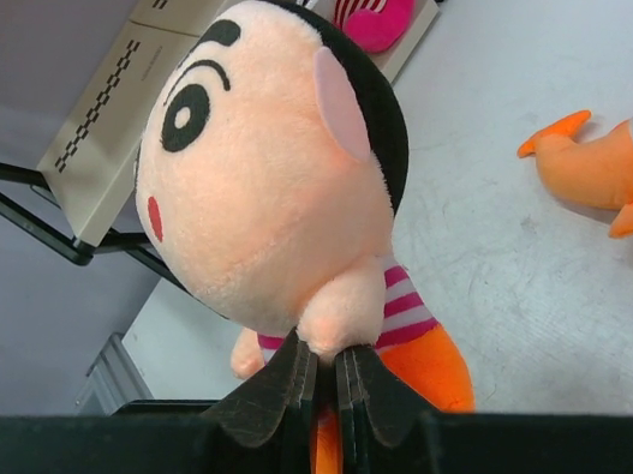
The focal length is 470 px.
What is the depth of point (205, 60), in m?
0.130
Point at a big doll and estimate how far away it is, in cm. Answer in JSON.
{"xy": [260, 166], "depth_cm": 11.8}
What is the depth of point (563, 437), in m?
0.032
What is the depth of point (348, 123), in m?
0.120
